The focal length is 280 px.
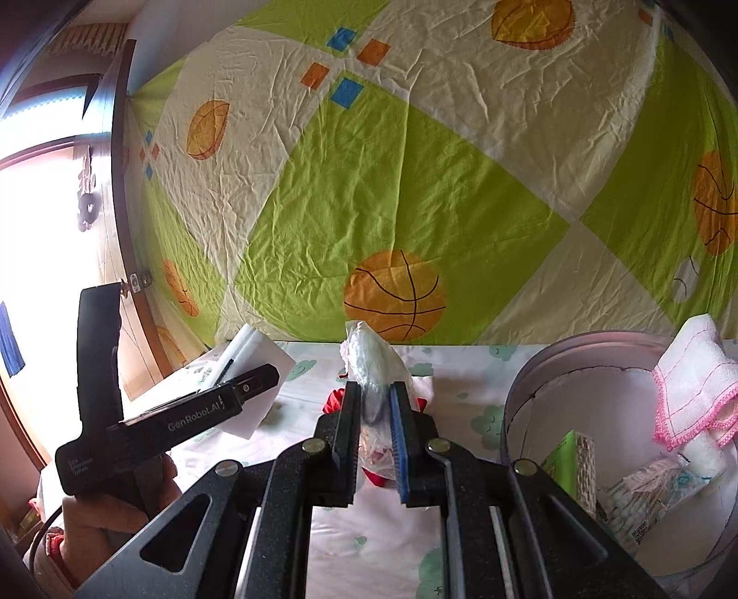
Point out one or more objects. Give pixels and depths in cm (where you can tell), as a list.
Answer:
- round bin [521, 396]: 23.0 cm
- crumpled clear plastic bag [369, 360]
- pink-edged white cloth [692, 387]
- green box [565, 461]: 12.6 cm

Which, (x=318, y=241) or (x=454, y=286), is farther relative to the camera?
(x=318, y=241)

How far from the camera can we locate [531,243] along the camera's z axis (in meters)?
0.297

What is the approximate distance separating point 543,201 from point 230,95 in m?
0.521

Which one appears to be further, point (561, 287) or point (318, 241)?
point (318, 241)

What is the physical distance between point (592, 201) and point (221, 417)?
16.25 inches

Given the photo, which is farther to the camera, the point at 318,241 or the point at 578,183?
the point at 318,241

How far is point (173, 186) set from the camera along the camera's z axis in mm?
463

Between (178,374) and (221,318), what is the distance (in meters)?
0.163

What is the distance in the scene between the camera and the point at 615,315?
293 millimetres

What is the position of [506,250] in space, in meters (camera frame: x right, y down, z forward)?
(0.164, -0.081, 0.311)

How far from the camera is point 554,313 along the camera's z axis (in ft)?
1.102

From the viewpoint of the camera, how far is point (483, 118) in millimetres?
247

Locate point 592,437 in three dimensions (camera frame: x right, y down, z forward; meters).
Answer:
(0.200, 0.109, 0.182)

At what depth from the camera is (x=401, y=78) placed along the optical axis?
256 millimetres

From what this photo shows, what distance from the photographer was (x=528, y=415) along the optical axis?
228 mm

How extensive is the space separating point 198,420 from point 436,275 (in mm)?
311

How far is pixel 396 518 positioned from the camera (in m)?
0.173
